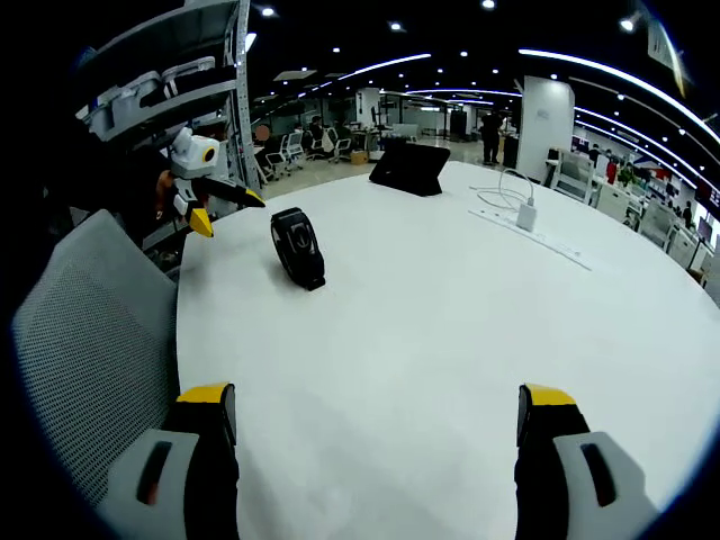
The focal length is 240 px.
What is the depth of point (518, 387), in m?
0.167
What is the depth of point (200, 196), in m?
0.324
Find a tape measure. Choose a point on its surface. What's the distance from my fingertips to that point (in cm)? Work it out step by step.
Where the fingertips would meet: pixel (376, 385), depth ~ 12.5 cm
Tape measure: pixel (298, 248), depth ~ 27.6 cm
Ahead = object depth - fingertip depth = 27.6 - 12.5 = 15.1 cm
Right of the fingertips ~ -8.9 cm
Down from the fingertips ~ -9.5 cm
Total distance = sqrt(ahead**2 + right**2 + down**2) = sqrt(15.1**2 + (-8.9)**2 + (-9.5)**2) = 19.9 cm
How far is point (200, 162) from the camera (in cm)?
28.0
